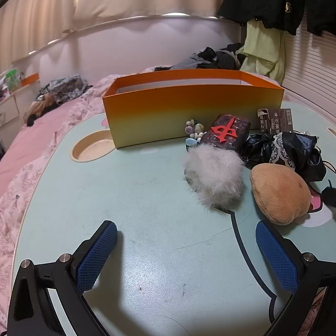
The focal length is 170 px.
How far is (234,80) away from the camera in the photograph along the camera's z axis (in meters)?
0.274

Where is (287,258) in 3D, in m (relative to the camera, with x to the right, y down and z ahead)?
(0.058, 0.045, 0.057)

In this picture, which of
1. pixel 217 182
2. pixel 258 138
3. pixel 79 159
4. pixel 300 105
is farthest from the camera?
pixel 300 105

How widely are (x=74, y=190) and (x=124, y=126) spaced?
0.092m

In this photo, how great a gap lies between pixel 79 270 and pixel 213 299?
7.9 centimetres

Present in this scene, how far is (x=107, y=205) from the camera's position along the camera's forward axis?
0.472 ft

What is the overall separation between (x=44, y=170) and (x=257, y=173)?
10.74 inches

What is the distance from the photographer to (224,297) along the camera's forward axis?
0.076 metres

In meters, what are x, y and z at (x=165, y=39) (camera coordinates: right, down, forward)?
(-0.059, -1.006, 1.014)

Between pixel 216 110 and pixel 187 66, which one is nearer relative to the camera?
pixel 216 110

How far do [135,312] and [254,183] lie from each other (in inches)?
5.10

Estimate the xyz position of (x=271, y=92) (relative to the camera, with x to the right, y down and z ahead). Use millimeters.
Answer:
(134, -104, 173)

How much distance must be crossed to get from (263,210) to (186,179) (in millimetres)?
76

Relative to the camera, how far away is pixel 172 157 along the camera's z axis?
7.40 inches

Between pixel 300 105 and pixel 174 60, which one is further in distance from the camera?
pixel 174 60

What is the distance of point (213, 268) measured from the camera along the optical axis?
0.305 ft

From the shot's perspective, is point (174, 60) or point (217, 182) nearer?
point (217, 182)

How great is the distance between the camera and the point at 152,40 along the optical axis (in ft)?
3.335

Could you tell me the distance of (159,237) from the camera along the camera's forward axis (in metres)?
0.116

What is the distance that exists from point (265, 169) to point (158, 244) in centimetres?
10.3

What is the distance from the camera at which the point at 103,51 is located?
39.87 inches

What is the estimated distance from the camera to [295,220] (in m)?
0.107

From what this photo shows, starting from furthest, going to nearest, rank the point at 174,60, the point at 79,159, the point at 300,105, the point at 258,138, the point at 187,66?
the point at 174,60
the point at 187,66
the point at 300,105
the point at 79,159
the point at 258,138
